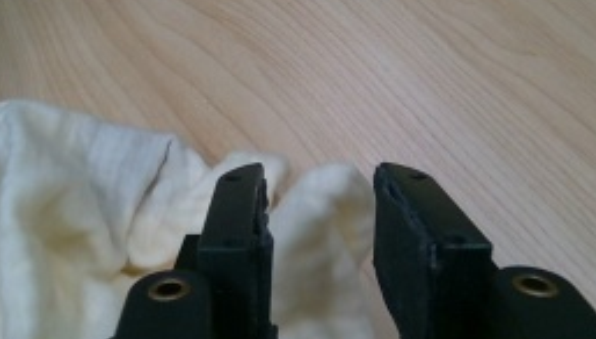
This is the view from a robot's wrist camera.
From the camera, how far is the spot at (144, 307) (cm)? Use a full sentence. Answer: In this image, the depth of the spot at (144, 307) is roughly 6.3 centimetres.
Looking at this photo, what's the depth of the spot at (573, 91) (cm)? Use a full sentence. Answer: The depth at the spot at (573, 91) is 19.5 centimetres.
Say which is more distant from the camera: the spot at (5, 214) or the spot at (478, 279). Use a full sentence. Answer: When the spot at (5, 214) and the spot at (478, 279) are compared by camera distance, the farther is the spot at (5, 214).
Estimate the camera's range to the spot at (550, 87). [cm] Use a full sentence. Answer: The camera sees the spot at (550, 87) at a depth of 19.7 centimetres.
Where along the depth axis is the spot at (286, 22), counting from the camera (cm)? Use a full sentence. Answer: The estimated depth of the spot at (286, 22) from the camera is 22.8 centimetres.
